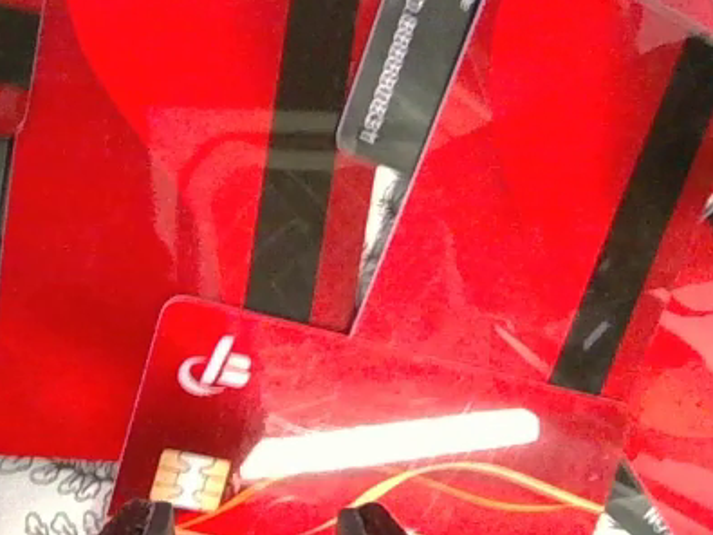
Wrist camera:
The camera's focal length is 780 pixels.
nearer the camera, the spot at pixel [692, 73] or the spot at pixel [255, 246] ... the spot at pixel [255, 246]
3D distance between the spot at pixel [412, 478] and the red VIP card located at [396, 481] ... 3 mm
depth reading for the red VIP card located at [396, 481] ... 130 mm
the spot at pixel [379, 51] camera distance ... 120 mm
